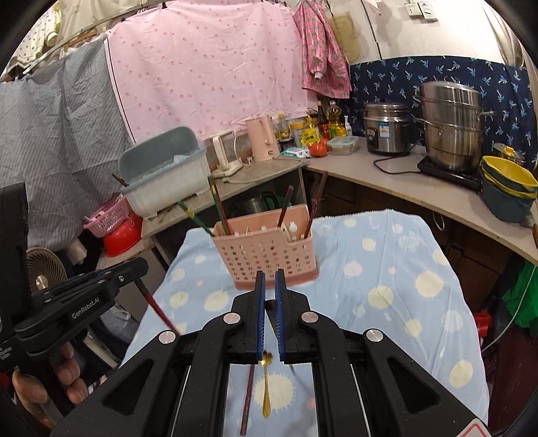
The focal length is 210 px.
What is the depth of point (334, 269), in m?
0.42
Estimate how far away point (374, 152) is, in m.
0.92
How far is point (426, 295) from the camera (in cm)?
29.1
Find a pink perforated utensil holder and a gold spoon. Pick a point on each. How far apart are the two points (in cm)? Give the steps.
Pink perforated utensil holder: at (266, 251), depth ≈ 38.1 cm
Gold spoon: at (268, 357), depth ≈ 29.2 cm
Offset in the image plane ≈ 16.8 cm
Depth offset = 38.1 - 29.2 = 8.9 cm
Distance = √(offset in the image plane² + depth offset²) = √(16.8² + 8.9²) = 19.0 cm
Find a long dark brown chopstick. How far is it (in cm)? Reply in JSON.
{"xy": [323, 176], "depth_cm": 36.7}
